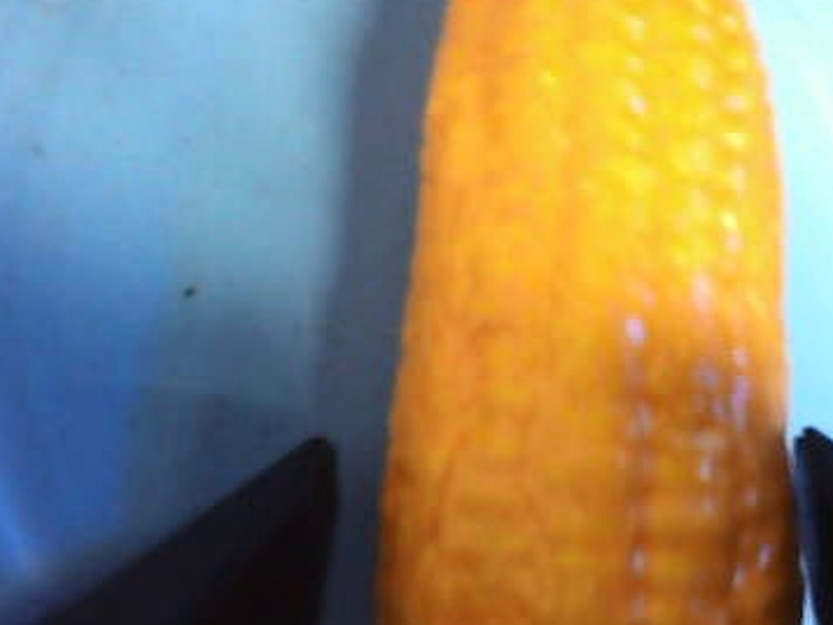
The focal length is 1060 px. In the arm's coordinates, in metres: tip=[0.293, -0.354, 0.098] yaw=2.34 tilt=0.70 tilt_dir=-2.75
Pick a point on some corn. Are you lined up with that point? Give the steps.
Corn: at (584, 304)
Spot straight below the gripper: (577, 463)
Offset right in the image: about -0.004 m
Offset up in the image: about 0.015 m
Image right, in the arm's axes = (cos(yaw), sin(yaw)) = (cos(2.34), sin(2.34)) = (-0.696, 0.718)
Image up, in the arm's axes = (-sin(yaw), cos(yaw)) = (-0.718, -0.696)
Move = offset right * image right + offset up * image up = -0.004 * (-0.696, 0.718) + 0.015 * (-0.718, -0.696) = (-0.008, -0.013) m
Target = tip + move = (0.293, -0.354) + (-0.008, -0.013) = (0.285, -0.367) m
Length of the move = sqrt((-0.008)^2 + (-0.013)^2) = 0.015 m
Lined up (within 0.02 m)? 0.015 < 0.02, so yes
